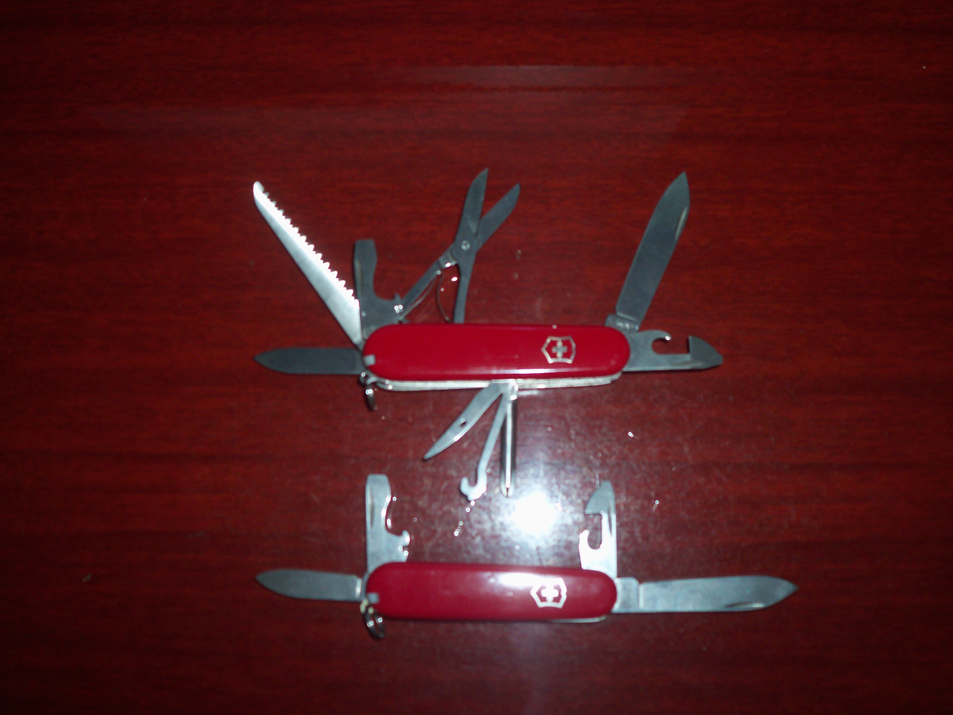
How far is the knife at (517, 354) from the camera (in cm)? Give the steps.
Edge pixels: (258, 357), (721, 357)
Real size parallel to the image plane ≈ 16.3 cm
Apparent size = 721 - 258 = 463 px
Focal length ≈ 940 px
Depth = focal length * real size / apparent size = 940 * 16.3 / 463 = 33.1 cm
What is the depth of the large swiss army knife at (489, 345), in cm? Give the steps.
Edge pixels: (257, 356), (721, 356)
Real size parallel to the image plane ≈ 16.3 cm
Apparent size = 721 - 257 = 464 px
Depth = focal length * real size / apparent size = 940 * 16.3 / 464 = 33.0 cm
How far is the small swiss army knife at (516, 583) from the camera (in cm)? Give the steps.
Edge pixels: (259, 577), (793, 590)
Real size parallel to the image plane ≈ 18.1 cm
Apparent size = sqrt((793 - 259)^2 + (590 - 577)^2) = 534 px
Depth = focal length * real size / apparent size = 940 * 18.1 / 534 = 31.9 cm
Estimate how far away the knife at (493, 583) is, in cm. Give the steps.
Edge pixels: (257, 576), (794, 589)
Real size parallel to the image plane ≈ 18.2 cm
Apparent size = sqrt((794 - 257)^2 + (589 - 576)^2) = 537 px
Depth = focal length * real size / apparent size = 940 * 18.2 / 537 = 31.9 cm
